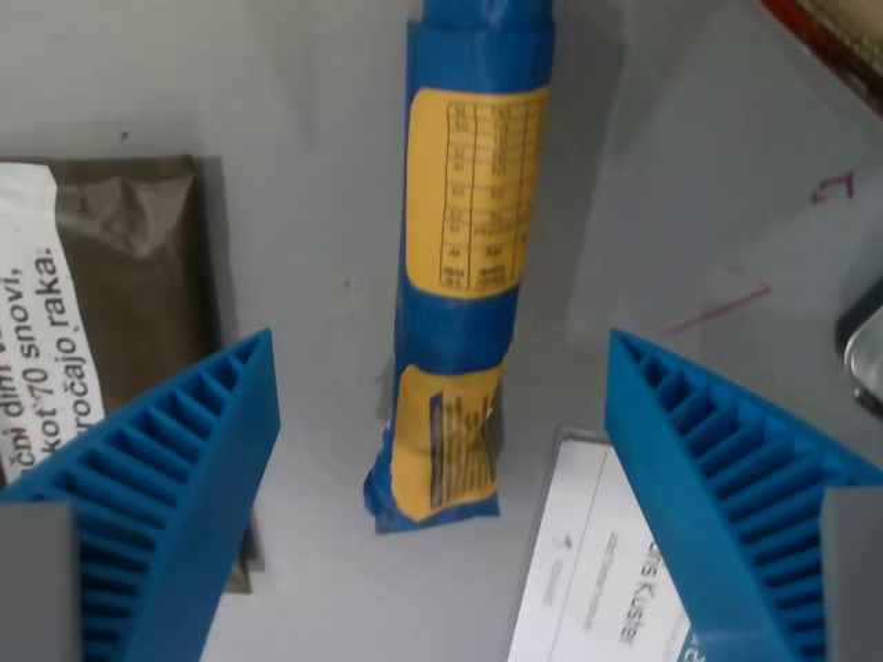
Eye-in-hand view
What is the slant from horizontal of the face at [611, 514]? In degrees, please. 2
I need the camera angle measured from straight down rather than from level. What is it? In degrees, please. 24
